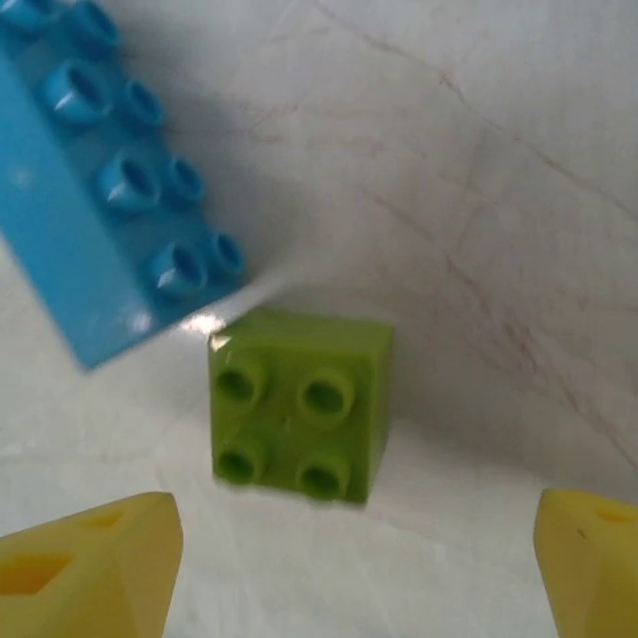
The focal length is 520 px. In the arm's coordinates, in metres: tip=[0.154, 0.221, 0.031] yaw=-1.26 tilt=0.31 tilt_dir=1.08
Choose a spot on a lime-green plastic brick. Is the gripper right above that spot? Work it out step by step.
Lime-green plastic brick: at (298, 379)
Spot straight below the gripper: (360, 505)
Error right in the image ≈ -0.011 m
Error up in the image ≈ 0.024 m
Image right, in the arm's axes = (cos(yaw), sin(yaw)) = (cos(-1.26), sin(-1.26)) = (0.306, -0.952)
Image up, in the arm's axes = (-sin(yaw), cos(yaw)) = (0.952, 0.306)
Move = error right × image right + error up × image up = -0.011 × (0.306, -0.952) + 0.024 × (0.952, 0.306) = (0.019, 0.018) m
Goal = tip + move = (0.154, 0.221) + (0.019, 0.018) = (0.173, 0.239) m
Distance to move = √(0.019² + 0.018²) = 0.026 m
Lined up (within 0.02 m)? 0.026 ≥ 0.02, so no
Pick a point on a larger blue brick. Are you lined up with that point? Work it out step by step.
Larger blue brick: at (53, 133)
Spot straight below the gripper: (360, 505)
Error right in the image ≈ -0.044 m
Error up in the image ≈ 0.066 m
Image right, in the arm's axes = (cos(yaw), sin(yaw)) = (cos(-1.26), sin(-1.26)) = (0.306, -0.952)
Image up, in the arm's axes = (-sin(yaw), cos(yaw)) = (0.952, 0.306)
Move = error right × image right + error up × image up = -0.044 × (0.306, -0.952) + 0.066 × (0.952, 0.306) = (0.049, 0.062) m
Goal = tip + move = (0.154, 0.221) + (0.049, 0.062) = (0.203, 0.283) m
Distance to move = √(0.049² + 0.062²) = 0.079 m
Lined up (within 0.02 m)? 0.079 ≥ 0.02, so no
